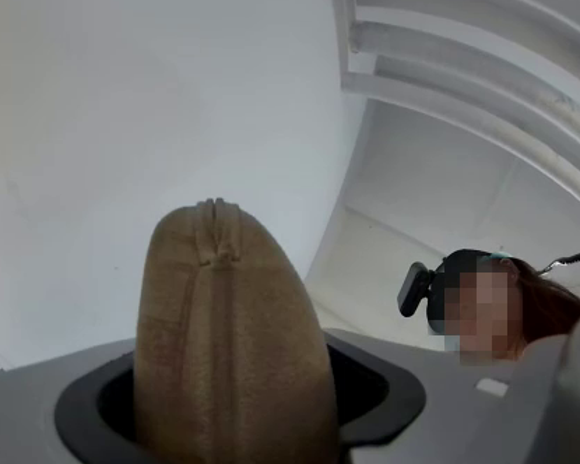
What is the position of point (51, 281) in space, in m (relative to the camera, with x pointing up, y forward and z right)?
(-0.091, 0.217, -0.406)

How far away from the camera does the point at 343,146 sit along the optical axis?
48.68 inches

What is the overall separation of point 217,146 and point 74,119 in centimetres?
31.1

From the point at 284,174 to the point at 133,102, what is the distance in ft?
1.921

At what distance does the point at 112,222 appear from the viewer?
303 mm

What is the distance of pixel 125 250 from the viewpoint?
1.143ft

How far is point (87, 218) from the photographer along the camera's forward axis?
10.07 inches

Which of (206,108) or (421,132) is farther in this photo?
(421,132)

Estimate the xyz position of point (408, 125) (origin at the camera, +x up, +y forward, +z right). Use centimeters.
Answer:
(91.0, 167.2, 106.3)

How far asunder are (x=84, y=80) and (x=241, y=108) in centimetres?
35.7

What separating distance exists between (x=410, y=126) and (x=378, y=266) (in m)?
1.306

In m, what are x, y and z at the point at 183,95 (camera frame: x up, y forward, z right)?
(0.265, 0.326, -0.192)

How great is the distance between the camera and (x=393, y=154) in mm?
1811

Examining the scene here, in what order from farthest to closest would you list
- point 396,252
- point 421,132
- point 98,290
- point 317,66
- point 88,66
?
point 396,252 > point 421,132 > point 317,66 > point 98,290 > point 88,66

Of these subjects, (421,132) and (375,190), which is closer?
(421,132)

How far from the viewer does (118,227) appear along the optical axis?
0.317 meters

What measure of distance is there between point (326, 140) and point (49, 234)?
3.490ft

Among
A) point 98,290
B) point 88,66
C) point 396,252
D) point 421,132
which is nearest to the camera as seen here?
point 88,66

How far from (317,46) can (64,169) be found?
2.794 feet

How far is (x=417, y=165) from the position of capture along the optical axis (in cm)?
174.8

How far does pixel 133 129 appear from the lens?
0.272 meters

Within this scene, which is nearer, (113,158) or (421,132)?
(113,158)

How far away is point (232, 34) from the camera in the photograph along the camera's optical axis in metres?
0.343
